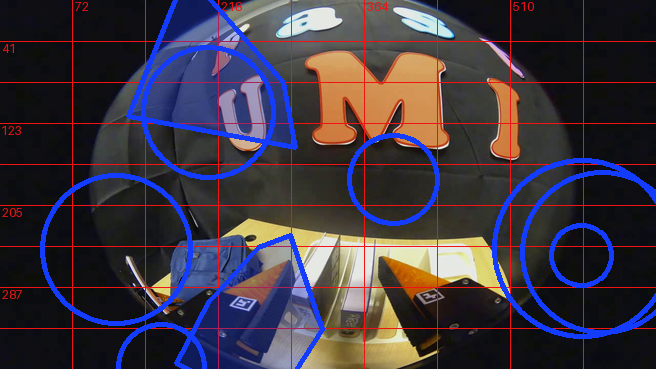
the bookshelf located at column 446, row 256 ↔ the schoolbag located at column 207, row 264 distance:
57.7 cm.
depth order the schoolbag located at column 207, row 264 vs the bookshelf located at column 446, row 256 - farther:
The schoolbag.
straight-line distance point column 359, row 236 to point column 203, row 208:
78.6 cm.
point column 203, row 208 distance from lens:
68.7 cm.
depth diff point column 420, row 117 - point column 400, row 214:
-17.4 cm.
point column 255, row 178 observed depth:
61.1 cm.
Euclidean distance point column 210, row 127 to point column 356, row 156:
66.3 cm.
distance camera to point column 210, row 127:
56.4 cm.
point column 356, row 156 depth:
44.0 cm.
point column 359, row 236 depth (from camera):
60.6 cm.
